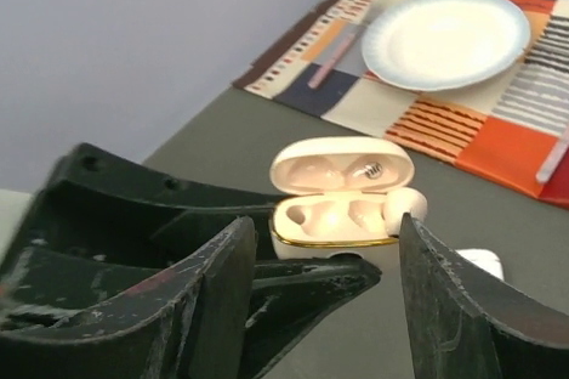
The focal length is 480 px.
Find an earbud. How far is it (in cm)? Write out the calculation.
Position in the image: (403, 201)
Edge pixels: (382, 211), (426, 211)
Size in pixels = 426 - 382 = 44 px
Actual size ≈ 1.6 cm
Depth = focal length × actual size / size in pixels = 480 × 1.6 / 44 = 17.5 cm
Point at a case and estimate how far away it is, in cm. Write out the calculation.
Position in the image: (346, 182)
Edge pixels: (279, 203), (426, 203)
Size in pixels = 426 - 279 = 147 px
Actual size ≈ 5.3 cm
Depth = focal length × actual size / size in pixels = 480 × 5.3 / 147 = 17.3 cm
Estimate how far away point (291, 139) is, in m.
0.603
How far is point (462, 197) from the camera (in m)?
0.493
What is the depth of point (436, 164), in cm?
52.7
